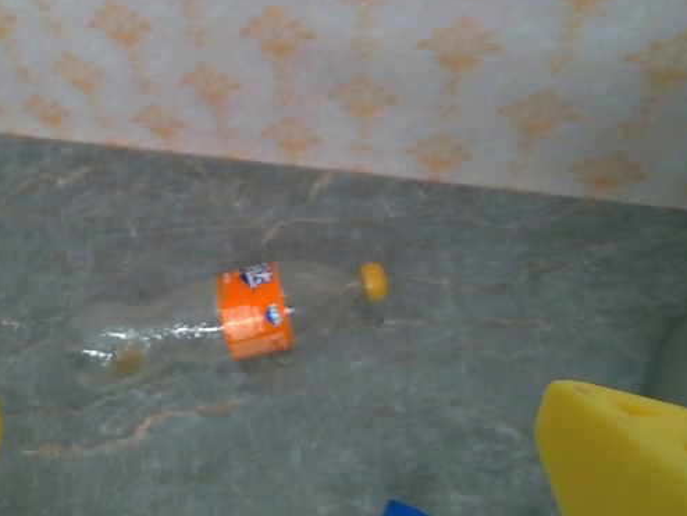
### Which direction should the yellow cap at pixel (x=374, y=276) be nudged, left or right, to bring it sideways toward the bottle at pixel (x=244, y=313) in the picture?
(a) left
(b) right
a

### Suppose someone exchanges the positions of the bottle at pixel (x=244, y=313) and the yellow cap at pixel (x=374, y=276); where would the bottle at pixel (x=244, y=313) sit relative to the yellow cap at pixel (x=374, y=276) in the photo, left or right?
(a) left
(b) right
b

